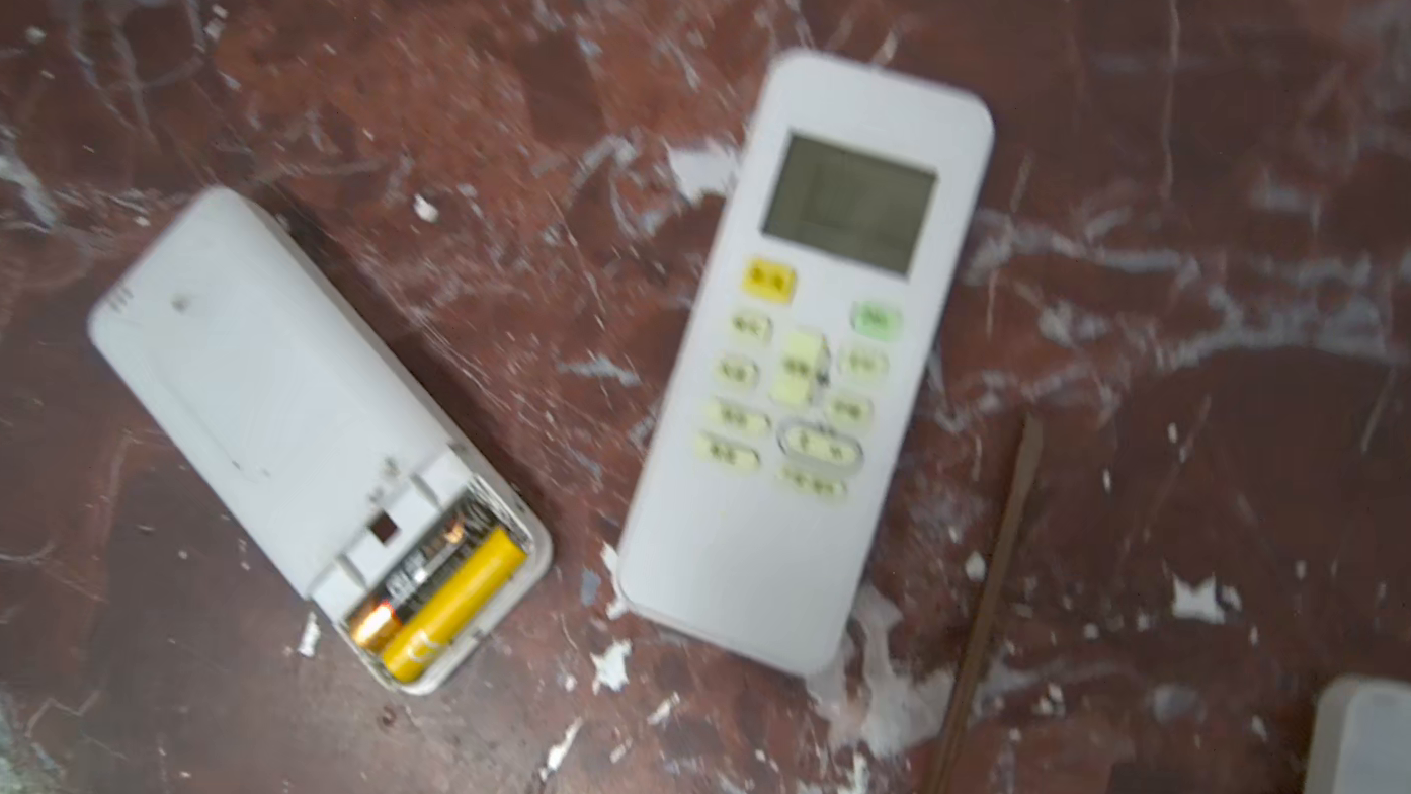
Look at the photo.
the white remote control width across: 5 cm.
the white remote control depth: 16 cm.
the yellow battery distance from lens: 17 cm.
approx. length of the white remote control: 13 cm.
